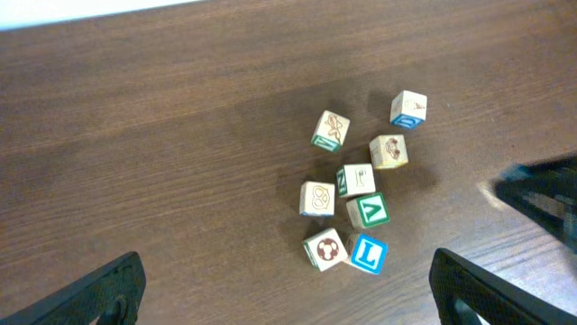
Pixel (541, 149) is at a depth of 38.0 centimeters.
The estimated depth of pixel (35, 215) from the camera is 27.9 centimeters.
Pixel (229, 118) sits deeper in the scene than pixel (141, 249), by 4.7 centimeters.
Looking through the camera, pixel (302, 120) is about 34.4 centimeters away.
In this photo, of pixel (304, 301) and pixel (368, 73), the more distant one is pixel (368, 73).
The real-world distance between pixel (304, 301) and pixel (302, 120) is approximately 19.6 centimeters.
